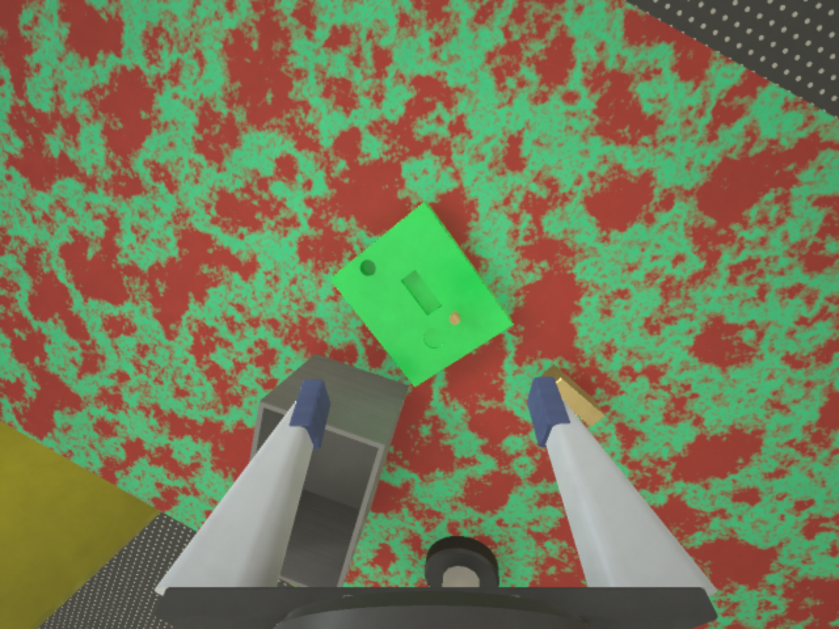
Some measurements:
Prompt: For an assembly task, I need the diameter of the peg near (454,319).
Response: 9mm.

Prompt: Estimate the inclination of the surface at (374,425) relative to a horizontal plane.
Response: 90°.

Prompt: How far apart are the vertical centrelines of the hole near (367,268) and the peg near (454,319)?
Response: 95mm.

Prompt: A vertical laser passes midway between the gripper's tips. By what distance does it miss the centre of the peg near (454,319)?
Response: 22mm.

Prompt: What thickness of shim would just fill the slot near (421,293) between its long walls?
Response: 18mm.

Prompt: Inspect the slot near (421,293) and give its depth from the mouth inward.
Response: 8mm.

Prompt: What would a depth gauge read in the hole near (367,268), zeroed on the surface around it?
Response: 11mm.

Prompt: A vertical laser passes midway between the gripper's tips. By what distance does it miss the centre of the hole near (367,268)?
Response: 86mm.

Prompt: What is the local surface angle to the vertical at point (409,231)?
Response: 90°.

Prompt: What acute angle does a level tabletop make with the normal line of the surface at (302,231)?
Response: 90°.

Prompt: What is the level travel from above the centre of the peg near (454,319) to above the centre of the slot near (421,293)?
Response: 39mm.

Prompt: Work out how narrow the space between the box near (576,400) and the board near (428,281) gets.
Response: 63mm.

